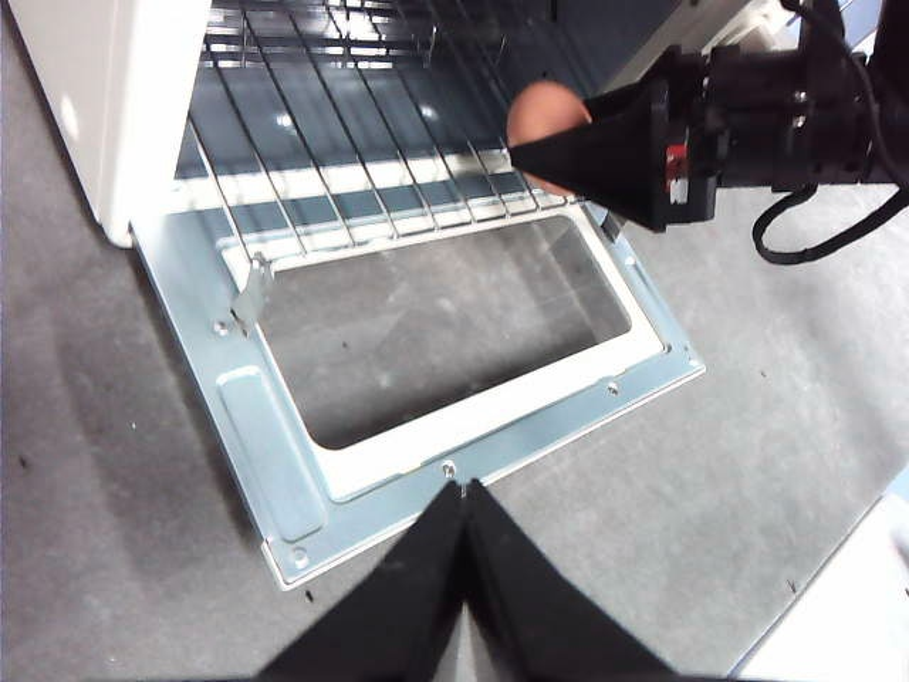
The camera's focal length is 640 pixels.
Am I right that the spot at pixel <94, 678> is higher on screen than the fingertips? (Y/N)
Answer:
N
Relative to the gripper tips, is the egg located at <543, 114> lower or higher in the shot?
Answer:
higher
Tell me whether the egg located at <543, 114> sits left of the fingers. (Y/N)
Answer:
N
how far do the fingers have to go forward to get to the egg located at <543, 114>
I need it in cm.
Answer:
25.2 cm
